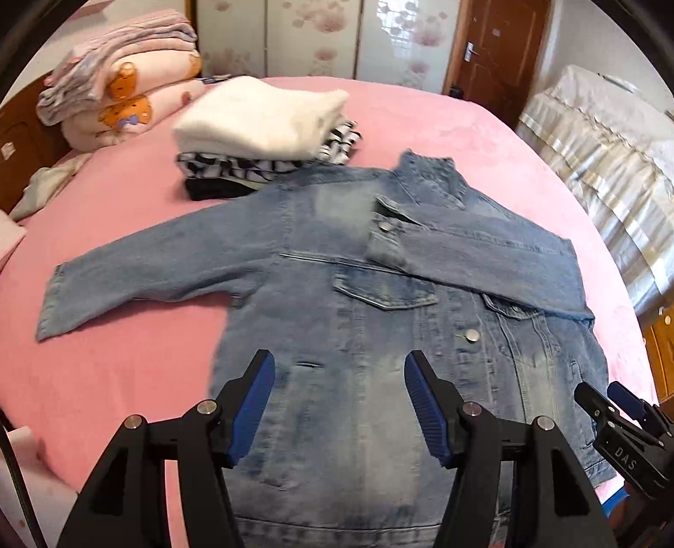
For this image, determine the depth of the denim jacket near (x=381, y=341). (in centimeters)
Answer "not visible" if you can't see it.
Answer:
27.0 centimeters
At which pixel can you see the pink bed, and how far away, in centimeters? Answer "not visible" if you can't see it.
Answer:
(x=121, y=376), 21.6 centimeters
